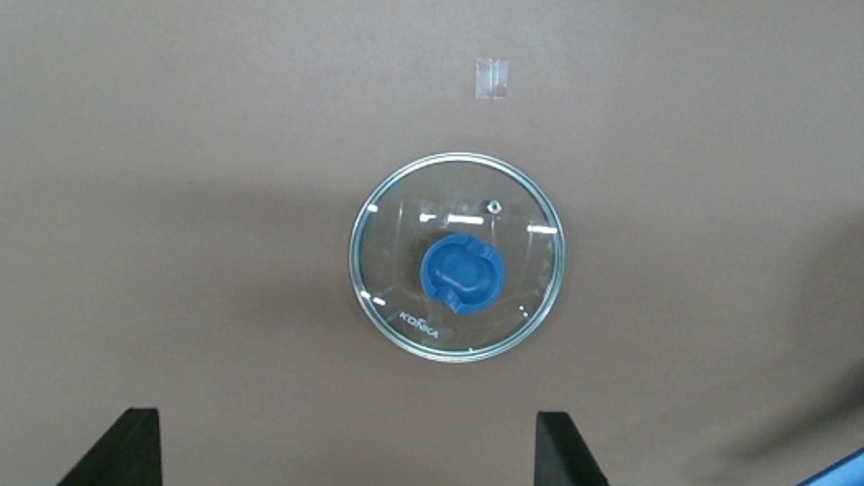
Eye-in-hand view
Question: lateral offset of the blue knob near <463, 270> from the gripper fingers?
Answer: Lining my fingers up with the blue knob near <463, 270> takes a sideways move of 0.062 m right.

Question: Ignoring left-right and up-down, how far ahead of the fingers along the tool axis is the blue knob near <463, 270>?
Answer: The forward distance from the fingertips along the gripper's pointing direction to the blue knob near <463, 270> is 0.295 m.

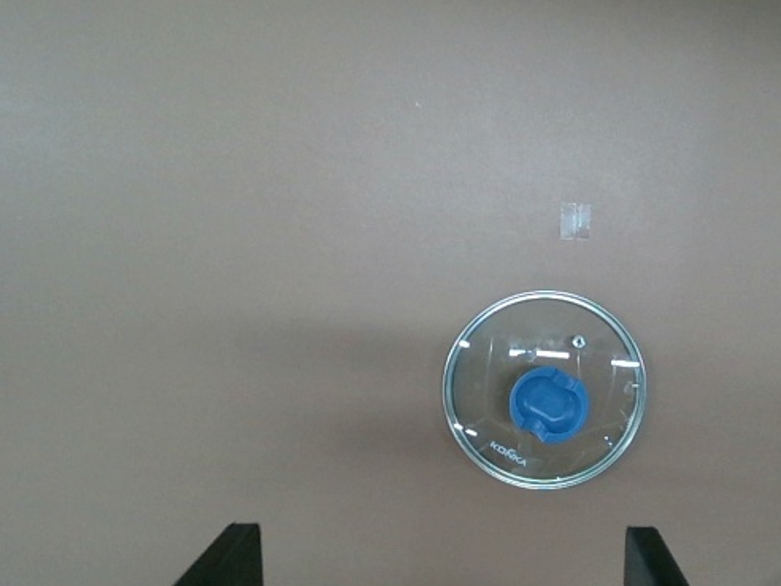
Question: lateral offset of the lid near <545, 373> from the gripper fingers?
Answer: Lining my fingers up with the lid near <545, 373> takes a sideways move of 0.056 m right.

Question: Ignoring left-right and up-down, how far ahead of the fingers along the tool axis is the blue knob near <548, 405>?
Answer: The forward distance from the fingertips along the gripper's pointing direction to the blue knob near <548, 405> is 0.305 m.

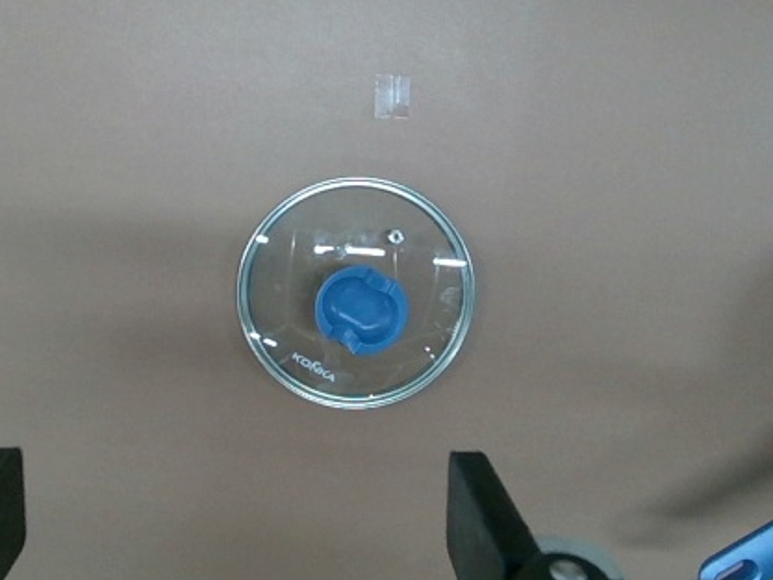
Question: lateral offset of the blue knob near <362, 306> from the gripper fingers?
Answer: Lining my fingers up with the blue knob near <362, 306> takes a sideways move of 0.061 m right.

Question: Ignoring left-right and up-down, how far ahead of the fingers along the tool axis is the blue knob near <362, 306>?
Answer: The forward distance from the fingertips along the gripper's pointing direction to the blue knob near <362, 306> is 0.306 m.

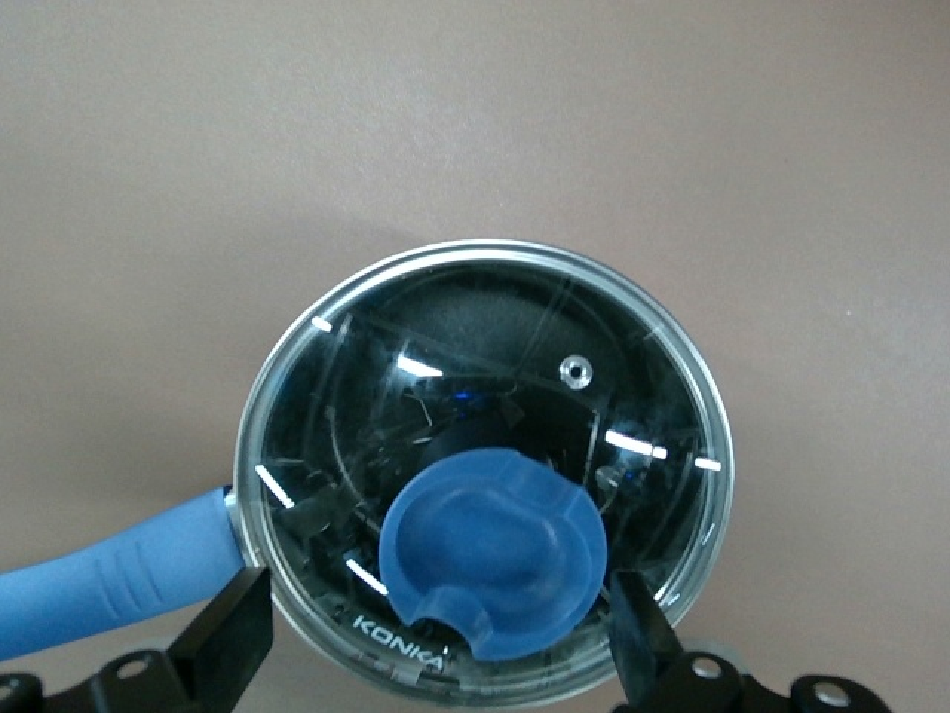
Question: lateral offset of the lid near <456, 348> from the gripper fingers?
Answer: Lining my fingers up with the lid near <456, 348> takes a sideways move of 0.002 m right.

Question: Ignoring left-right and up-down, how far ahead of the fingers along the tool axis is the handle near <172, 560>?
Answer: The forward distance from the fingertips along the gripper's pointing direction to the handle is 0.037 m.

